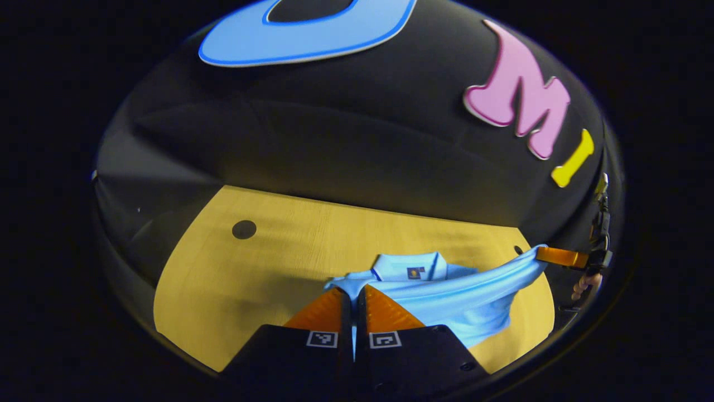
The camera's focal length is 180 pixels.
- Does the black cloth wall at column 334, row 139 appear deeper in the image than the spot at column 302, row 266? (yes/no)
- No.
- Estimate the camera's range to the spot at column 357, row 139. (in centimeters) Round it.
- 25 centimeters.
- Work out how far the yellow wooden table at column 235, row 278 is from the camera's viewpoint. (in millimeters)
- 230 millimeters.
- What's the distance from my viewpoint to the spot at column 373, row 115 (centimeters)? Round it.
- 21 centimeters.
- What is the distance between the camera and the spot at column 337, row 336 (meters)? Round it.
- 0.06 meters.
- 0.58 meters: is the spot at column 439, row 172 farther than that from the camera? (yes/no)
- No.
